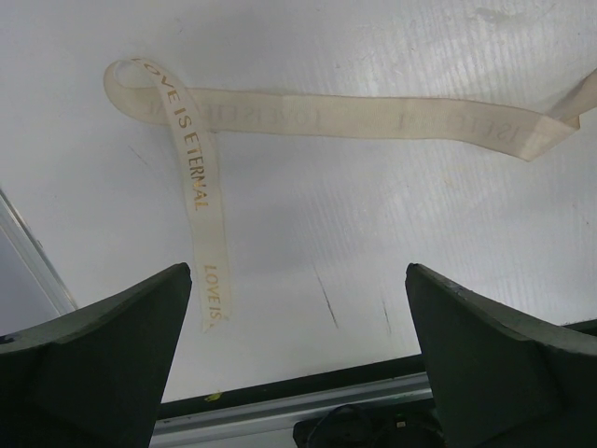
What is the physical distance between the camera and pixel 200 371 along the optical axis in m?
0.33

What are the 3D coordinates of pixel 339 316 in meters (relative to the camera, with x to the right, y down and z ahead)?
(0.030, 0.069, 0.292)

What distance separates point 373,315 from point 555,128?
6.95 inches

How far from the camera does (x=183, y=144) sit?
0.766ft

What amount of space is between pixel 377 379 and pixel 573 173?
0.718 ft

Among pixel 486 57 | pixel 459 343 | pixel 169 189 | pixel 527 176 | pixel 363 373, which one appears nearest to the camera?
pixel 459 343

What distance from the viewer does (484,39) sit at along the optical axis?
0.681 ft

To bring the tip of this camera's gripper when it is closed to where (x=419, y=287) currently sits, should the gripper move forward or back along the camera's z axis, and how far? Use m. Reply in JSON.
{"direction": "back", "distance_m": 0.018}

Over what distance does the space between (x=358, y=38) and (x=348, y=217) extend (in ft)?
0.37

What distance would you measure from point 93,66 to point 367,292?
245mm

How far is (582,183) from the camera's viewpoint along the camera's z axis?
23.3 centimetres

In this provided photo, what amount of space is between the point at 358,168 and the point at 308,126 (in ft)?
0.14

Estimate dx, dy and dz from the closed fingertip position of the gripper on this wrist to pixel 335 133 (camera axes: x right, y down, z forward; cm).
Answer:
(2.4, -7.9, 8.6)

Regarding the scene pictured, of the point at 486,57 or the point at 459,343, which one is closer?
the point at 459,343

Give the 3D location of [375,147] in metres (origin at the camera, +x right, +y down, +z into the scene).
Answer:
(0.048, -0.053, 0.237)

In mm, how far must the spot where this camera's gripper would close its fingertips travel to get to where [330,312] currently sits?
151

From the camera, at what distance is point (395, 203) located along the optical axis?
9.86 inches

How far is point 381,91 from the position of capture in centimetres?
22.3

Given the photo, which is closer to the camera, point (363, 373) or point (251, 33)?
point (251, 33)

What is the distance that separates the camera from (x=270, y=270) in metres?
0.28

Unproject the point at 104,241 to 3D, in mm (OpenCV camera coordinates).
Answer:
(-155, 9, 285)

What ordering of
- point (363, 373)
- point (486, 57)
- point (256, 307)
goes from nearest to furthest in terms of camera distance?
point (486, 57) → point (256, 307) → point (363, 373)

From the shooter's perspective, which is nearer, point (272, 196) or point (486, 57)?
point (486, 57)

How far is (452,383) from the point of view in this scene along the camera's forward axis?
0.10 metres

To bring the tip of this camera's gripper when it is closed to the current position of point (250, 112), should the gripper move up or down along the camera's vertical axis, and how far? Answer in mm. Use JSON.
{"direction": "up", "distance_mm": 93}

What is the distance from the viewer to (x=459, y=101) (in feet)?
0.73

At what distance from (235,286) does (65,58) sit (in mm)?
193
